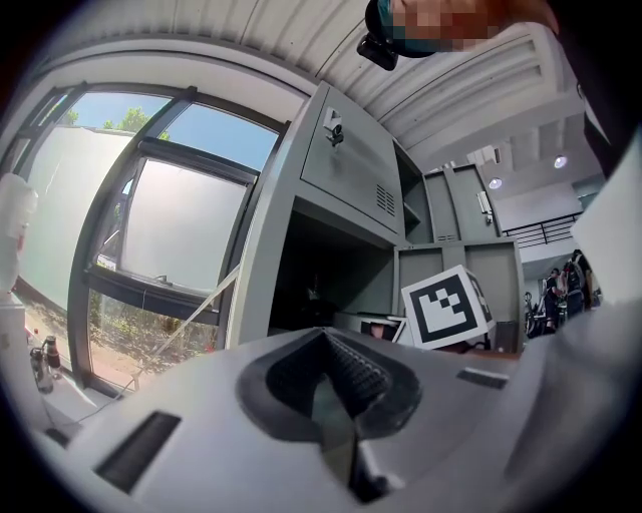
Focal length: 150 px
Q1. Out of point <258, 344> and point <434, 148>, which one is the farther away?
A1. point <434, 148>

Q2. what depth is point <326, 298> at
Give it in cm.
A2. 49.0 cm

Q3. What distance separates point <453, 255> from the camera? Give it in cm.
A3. 23.1 cm

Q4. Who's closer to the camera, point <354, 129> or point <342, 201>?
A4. point <342, 201>

